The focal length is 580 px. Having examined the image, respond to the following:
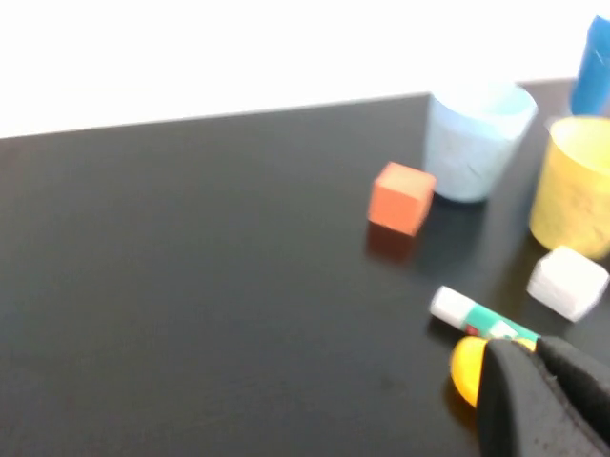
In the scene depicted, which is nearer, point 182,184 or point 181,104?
point 182,184

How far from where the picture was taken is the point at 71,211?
454 millimetres

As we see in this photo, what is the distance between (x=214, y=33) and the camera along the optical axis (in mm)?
570

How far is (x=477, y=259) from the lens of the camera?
425 mm

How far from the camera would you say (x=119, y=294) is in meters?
0.38

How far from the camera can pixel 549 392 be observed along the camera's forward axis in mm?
91

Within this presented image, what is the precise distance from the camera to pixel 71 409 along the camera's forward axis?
31.2 cm

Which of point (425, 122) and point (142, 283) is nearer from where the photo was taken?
point (142, 283)

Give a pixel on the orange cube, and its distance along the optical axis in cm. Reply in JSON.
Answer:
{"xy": [401, 198], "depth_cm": 43.4}

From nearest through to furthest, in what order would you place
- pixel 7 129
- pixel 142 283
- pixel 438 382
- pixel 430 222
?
pixel 438 382
pixel 142 283
pixel 430 222
pixel 7 129

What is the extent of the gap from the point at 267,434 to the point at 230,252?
0.15 m

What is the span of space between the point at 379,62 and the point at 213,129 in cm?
20.8

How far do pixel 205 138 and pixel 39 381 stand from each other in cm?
29.8

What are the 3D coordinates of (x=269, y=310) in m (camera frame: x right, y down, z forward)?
(-0.025, 0.050, 0.376)

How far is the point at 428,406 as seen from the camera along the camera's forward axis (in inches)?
12.67

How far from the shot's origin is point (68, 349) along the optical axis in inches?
13.56

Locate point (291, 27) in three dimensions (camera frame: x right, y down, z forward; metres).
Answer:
(-0.016, -0.211, 0.593)

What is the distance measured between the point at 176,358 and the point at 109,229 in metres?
0.14
